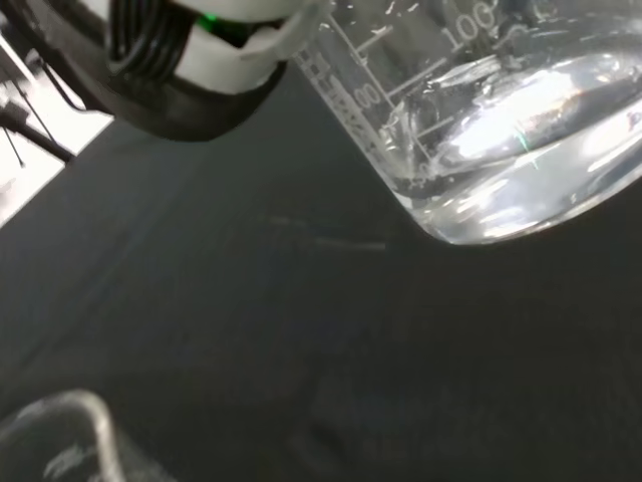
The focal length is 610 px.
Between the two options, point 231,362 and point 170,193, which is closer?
point 231,362

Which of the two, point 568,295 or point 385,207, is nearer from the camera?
point 568,295

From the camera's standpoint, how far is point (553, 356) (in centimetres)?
26.4

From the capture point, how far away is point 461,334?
0.29 m

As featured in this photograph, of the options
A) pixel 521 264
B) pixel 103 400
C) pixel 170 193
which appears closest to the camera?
pixel 521 264

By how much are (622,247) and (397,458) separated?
0.485 ft

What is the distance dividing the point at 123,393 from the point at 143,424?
0.117 ft

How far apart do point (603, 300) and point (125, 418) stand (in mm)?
254

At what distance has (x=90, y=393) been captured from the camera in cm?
37.4

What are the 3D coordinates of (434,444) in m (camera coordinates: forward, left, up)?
(0.254, -0.046, -0.084)

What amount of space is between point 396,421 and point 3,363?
1.028ft

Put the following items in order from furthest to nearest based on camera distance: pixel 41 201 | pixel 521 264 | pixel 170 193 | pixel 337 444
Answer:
pixel 41 201
pixel 170 193
pixel 521 264
pixel 337 444

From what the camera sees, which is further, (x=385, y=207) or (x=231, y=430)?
(x=385, y=207)

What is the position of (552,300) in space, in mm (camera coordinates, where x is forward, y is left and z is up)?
(288, -107, -27)

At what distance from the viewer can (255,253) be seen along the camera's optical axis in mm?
424

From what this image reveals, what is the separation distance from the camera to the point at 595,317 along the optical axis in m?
0.27

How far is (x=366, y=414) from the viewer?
0.917 ft

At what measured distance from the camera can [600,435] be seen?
0.23 meters

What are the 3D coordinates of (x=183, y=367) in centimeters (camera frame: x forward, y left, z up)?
(35.8, 8.2, -7.3)

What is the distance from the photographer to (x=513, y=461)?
236 mm

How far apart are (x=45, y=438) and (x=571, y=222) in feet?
1.04

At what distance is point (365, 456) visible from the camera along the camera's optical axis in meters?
0.26

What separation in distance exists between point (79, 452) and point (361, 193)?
9.32 inches
